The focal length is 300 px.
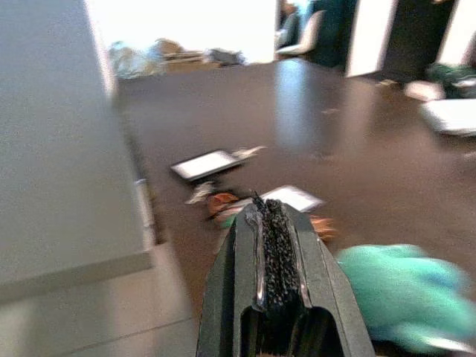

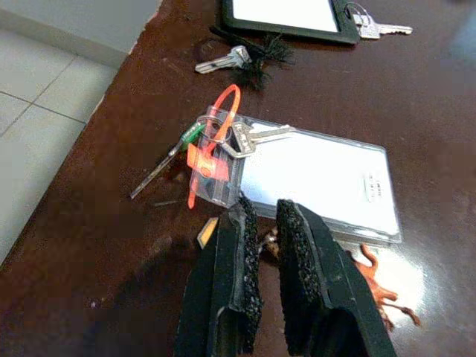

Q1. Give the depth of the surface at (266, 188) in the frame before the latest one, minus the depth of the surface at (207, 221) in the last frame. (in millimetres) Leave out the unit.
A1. 257

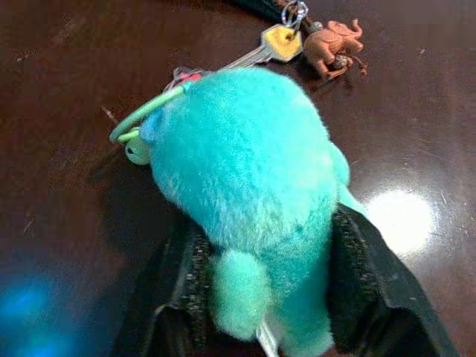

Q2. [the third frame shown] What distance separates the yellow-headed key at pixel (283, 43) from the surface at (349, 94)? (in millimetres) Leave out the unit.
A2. 45

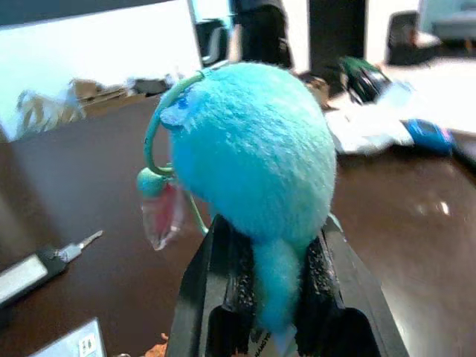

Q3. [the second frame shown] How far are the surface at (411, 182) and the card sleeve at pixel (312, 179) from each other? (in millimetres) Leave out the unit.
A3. 65

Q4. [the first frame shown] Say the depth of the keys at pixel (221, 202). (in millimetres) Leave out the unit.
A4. 378

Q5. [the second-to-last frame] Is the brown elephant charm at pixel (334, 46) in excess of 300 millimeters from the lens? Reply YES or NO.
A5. NO

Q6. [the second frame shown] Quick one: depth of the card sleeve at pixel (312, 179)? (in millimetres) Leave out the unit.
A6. 161

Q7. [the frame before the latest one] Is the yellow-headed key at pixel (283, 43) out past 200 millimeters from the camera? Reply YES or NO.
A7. NO

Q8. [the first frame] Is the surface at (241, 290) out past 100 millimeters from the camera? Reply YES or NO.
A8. NO

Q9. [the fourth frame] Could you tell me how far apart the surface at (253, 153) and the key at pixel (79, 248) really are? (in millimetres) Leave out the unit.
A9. 347

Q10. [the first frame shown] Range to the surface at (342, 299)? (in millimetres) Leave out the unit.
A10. 70

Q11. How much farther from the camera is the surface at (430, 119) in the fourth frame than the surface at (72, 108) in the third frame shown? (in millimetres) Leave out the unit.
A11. 277

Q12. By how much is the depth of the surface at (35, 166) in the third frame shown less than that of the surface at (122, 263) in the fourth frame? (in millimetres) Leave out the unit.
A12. 180

